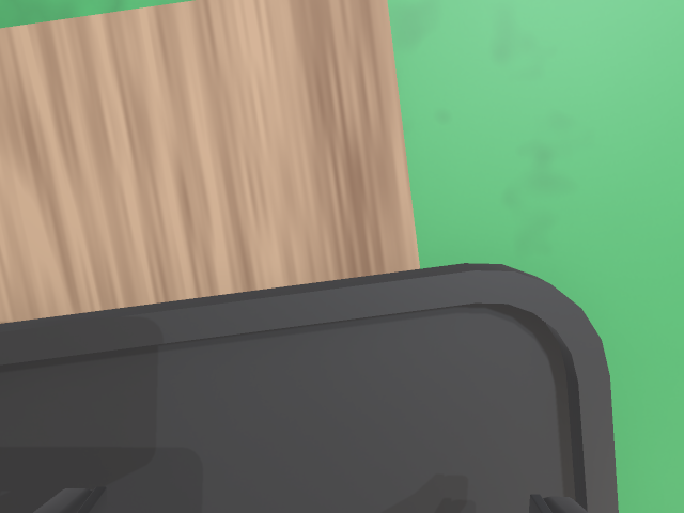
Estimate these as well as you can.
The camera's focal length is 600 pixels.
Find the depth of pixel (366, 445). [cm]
Roughly 15.6 cm.
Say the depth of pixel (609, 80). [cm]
Looks like 14.7 cm.
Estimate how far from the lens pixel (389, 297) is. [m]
I'd say 0.142 m.
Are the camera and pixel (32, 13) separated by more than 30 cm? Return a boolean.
False
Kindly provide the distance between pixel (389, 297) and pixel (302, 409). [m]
The distance is about 0.038 m.
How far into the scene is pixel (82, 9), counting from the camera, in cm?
That's 14.2 cm.
